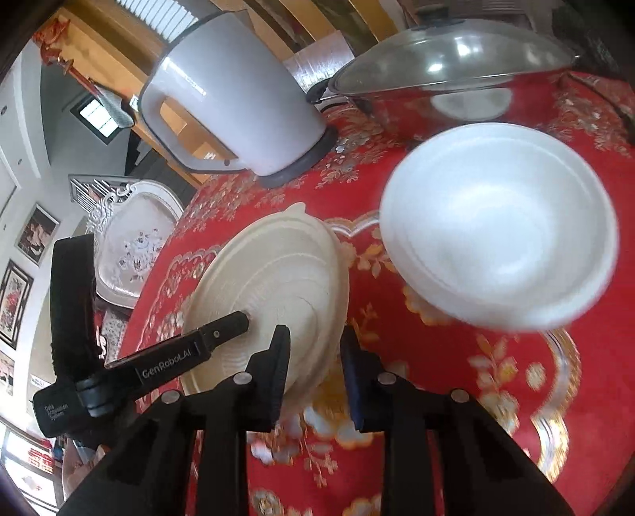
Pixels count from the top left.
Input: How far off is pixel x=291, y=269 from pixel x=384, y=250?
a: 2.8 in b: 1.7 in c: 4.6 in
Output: a
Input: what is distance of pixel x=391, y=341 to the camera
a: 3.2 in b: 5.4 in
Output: b
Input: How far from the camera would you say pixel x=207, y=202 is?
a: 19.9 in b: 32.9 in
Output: a
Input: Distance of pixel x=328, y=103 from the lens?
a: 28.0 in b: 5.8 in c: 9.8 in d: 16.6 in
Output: d
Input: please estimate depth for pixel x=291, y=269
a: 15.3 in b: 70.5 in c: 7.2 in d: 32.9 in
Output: c
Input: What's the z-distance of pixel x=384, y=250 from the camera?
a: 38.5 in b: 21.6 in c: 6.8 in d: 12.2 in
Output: c
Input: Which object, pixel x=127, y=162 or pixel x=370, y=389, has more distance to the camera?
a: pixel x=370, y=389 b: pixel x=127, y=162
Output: b
